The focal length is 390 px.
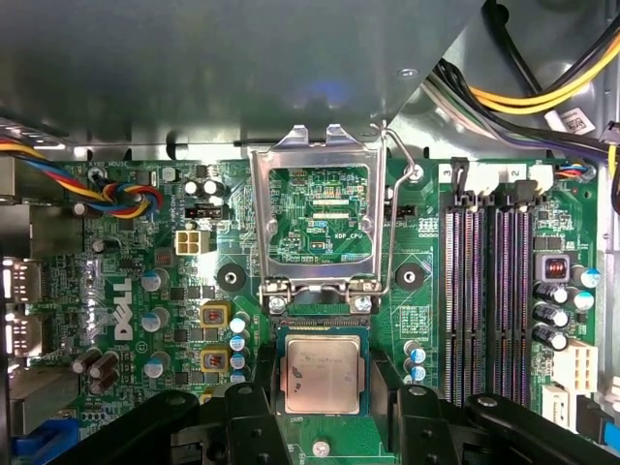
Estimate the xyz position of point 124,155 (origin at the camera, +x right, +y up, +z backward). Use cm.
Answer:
(-8.1, 3.7, -16.9)

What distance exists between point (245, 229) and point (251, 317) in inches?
1.47

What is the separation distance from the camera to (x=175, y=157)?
16.9cm

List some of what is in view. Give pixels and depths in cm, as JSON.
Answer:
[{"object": "cpu", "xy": [322, 374], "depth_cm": 15.4}, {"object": "motherboard", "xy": [146, 281], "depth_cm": 15.7}]

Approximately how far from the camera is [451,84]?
0.470 feet

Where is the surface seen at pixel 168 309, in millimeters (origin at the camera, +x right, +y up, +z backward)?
(-60, -30, -163)

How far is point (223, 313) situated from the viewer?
159 millimetres

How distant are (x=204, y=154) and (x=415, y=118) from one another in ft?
0.310

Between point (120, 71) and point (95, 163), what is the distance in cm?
8.6

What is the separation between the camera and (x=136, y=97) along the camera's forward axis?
0.108m

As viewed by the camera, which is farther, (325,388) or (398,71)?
(325,388)

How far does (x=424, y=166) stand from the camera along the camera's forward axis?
161 mm

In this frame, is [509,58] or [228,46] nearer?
[228,46]

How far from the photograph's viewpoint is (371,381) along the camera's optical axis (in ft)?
0.490

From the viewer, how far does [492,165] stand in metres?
0.159

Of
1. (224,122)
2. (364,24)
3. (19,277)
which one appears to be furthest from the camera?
(19,277)

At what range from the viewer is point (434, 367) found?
163 mm

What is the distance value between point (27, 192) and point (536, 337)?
0.209m
